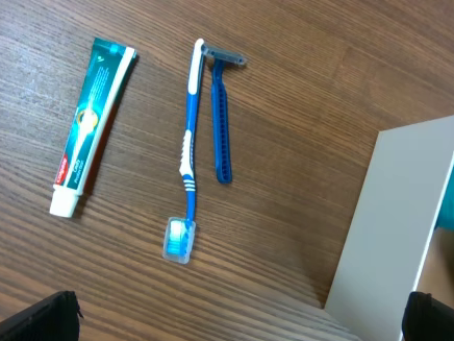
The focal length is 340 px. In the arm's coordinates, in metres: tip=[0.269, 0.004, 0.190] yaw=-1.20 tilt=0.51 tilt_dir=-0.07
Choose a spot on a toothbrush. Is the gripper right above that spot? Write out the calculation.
Toothbrush: at (181, 228)
Where the gripper would land: (188, 229)
Gap right in the image: about -0.005 m
Gap up in the image: about 0.001 m
Image right, in the arm's axes = (cos(yaw), sin(yaw)) = (cos(-1.20), sin(-1.20)) = (0.362, -0.932)
Image up, in the arm's axes = (-sin(yaw), cos(yaw)) = (0.932, 0.362)
Move = gap right * image right + gap up * image up = -0.005 * (0.362, -0.932) + 0.001 * (0.932, 0.362) = (-0.001, 0.005) m
Goal = tip + move = (0.269, 0.004) + (-0.001, 0.005) = (0.268, 0.009) m
Distance to move = sqrt((-0.001)^2 + 0.005^2) = 0.005 m
Lined up (within 0.02 m)? 0.005 < 0.02, so yes
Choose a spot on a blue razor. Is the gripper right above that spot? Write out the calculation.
Blue razor: at (225, 57)
Where the gripper would land: (188, 229)
Gap right in the image: about 0.030 m
Gap up in the image: about 0.145 m
Image right, in the arm's axes = (cos(yaw), sin(yaw)) = (cos(-1.20), sin(-1.20)) = (0.362, -0.932)
Image up, in the arm's axes = (-sin(yaw), cos(yaw)) = (0.932, 0.362)
Move = gap right * image right + gap up * image up = 0.030 * (0.362, -0.932) + 0.145 * (0.932, 0.362) = (0.146, 0.025) m
Goal = tip + move = (0.269, 0.004) + (0.146, 0.025) = (0.415, 0.029) m
Distance to move = sqrt(0.146^2 + 0.025^2) = 0.148 m
Lined up (within 0.02 m)? 0.148 >= 0.02, so no
